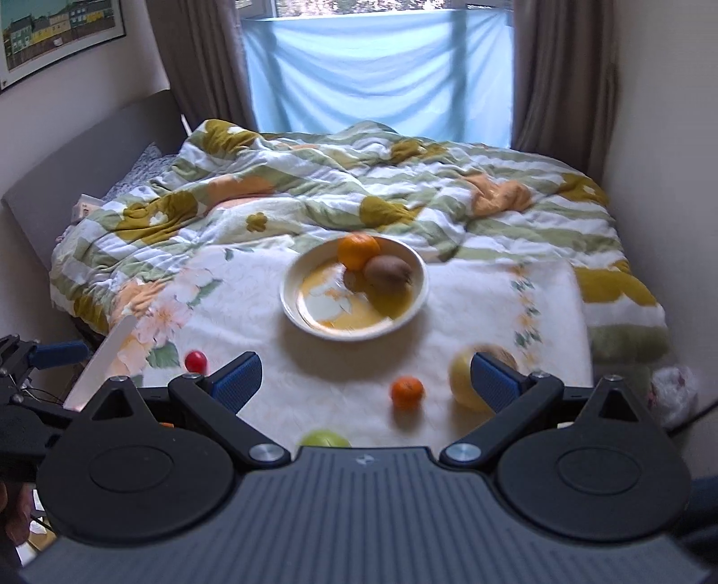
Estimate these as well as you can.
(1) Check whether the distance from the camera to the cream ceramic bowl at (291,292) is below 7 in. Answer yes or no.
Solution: No.
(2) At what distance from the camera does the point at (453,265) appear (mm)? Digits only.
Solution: 500
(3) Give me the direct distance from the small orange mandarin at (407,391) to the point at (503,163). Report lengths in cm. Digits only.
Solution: 104.1
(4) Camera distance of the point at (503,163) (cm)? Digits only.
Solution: 109.0
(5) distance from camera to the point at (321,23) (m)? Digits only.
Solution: 1.210
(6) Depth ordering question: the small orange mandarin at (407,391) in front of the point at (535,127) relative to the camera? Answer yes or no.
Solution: Yes.
